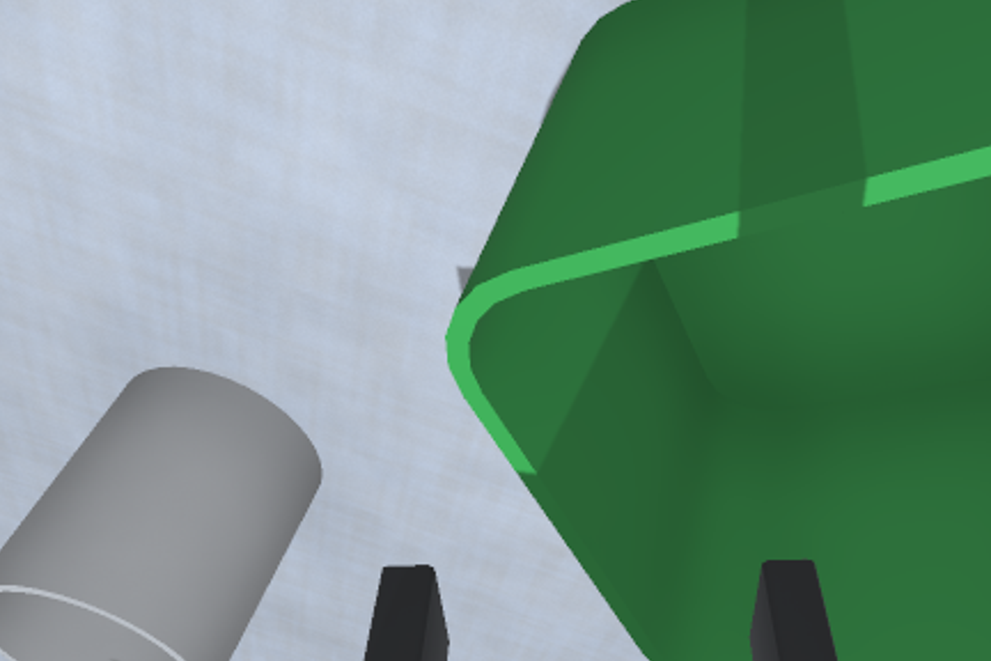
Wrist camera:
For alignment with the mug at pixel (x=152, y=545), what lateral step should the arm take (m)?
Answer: left 0.123
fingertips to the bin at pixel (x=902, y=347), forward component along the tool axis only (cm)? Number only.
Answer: 9.2
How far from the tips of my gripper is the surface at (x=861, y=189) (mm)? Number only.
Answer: 76
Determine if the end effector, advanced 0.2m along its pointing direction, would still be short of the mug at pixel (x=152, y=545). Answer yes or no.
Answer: No.
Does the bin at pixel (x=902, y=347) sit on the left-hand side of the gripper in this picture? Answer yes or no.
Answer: No.
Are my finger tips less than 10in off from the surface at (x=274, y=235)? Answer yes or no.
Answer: Yes.
